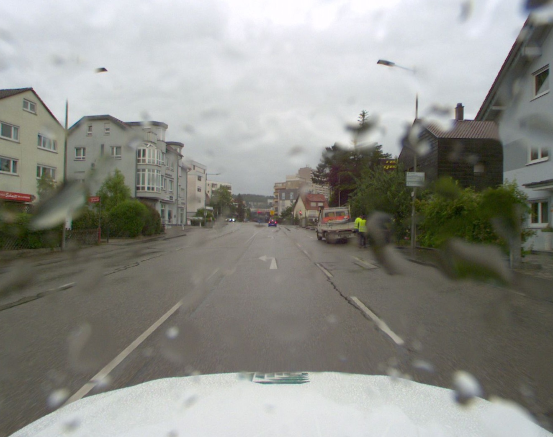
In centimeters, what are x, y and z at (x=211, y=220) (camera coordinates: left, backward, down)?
(1139, -6958, 36)

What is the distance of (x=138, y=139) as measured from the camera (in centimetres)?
4459

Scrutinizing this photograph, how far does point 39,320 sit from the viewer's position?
618 centimetres

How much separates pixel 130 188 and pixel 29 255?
1118 inches

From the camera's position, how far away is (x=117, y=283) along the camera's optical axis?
9.90m

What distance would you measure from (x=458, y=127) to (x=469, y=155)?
3311mm

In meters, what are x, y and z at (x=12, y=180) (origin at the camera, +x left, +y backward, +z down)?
(21.18, -32.03, -2.97)

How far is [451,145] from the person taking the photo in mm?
28128

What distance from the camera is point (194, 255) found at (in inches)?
695

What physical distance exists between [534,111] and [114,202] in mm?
33433

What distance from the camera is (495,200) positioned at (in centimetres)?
1199

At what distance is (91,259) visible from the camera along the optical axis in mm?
15622

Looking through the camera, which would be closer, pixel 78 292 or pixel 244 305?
pixel 244 305

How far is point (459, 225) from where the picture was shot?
1490 centimetres

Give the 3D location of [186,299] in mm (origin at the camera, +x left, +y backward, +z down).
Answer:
(1783, -7929, 1566)

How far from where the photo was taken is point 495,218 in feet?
39.5

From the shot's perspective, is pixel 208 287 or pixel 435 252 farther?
pixel 435 252

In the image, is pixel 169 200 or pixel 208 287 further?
pixel 169 200

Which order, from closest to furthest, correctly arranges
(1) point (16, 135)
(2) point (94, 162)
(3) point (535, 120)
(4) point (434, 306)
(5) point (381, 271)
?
1. (4) point (434, 306)
2. (5) point (381, 271)
3. (3) point (535, 120)
4. (1) point (16, 135)
5. (2) point (94, 162)

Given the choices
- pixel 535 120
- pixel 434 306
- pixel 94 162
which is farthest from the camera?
pixel 94 162

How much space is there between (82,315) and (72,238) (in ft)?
51.8

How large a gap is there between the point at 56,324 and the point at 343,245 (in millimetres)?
18590

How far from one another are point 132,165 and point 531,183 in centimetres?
3819
